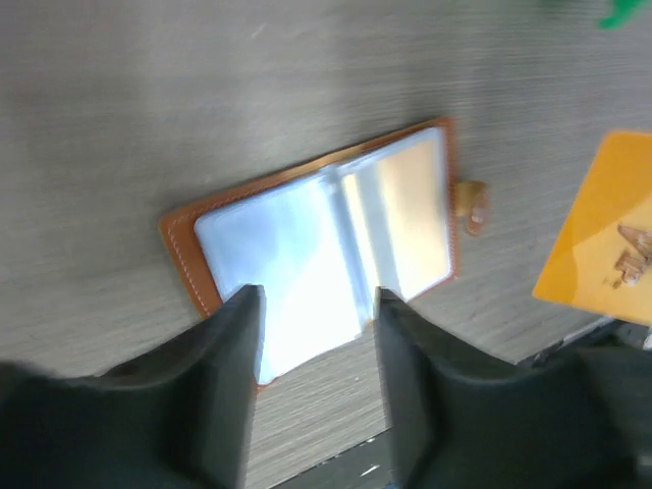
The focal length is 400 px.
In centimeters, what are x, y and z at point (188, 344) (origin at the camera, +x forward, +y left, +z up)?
(8.8, 3.1, -2.2)

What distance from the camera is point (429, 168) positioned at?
0.690ft

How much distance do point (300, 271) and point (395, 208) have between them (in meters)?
0.06

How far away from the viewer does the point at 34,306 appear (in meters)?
0.15

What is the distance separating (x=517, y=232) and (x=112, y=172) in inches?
10.00

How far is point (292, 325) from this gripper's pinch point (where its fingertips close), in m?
0.06

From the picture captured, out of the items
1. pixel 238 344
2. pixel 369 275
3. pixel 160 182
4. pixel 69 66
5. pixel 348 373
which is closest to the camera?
pixel 238 344

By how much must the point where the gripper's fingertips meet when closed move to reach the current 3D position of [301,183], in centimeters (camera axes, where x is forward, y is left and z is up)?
(3.0, 0.8, 4.6)

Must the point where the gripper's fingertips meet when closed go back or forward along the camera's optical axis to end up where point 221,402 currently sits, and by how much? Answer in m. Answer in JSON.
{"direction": "back", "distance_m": 0.062}

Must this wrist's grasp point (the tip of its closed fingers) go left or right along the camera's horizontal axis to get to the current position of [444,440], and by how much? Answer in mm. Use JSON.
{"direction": "right", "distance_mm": 23}

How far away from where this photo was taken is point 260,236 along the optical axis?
0.18m

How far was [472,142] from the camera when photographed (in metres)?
0.23

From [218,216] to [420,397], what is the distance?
0.379ft

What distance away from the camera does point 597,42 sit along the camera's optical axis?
25.8cm

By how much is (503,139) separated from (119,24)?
210mm

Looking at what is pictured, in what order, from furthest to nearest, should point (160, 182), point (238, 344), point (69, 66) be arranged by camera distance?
point (160, 182) > point (69, 66) > point (238, 344)

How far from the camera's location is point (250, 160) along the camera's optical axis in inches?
6.78

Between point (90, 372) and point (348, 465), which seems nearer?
point (90, 372)

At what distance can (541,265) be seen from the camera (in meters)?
0.31

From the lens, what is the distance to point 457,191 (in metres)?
0.23

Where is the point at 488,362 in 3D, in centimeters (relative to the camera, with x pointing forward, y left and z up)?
(7.8, -3.1, -2.3)

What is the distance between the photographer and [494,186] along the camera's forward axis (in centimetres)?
25.5

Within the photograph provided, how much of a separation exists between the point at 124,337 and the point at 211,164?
3.27 inches

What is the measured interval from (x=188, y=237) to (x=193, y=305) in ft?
0.11

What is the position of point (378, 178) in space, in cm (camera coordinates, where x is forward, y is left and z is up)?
(19.6, -2.5, 3.3)

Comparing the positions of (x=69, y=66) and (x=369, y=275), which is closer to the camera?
(x=69, y=66)

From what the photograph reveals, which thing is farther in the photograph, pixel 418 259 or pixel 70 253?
pixel 418 259
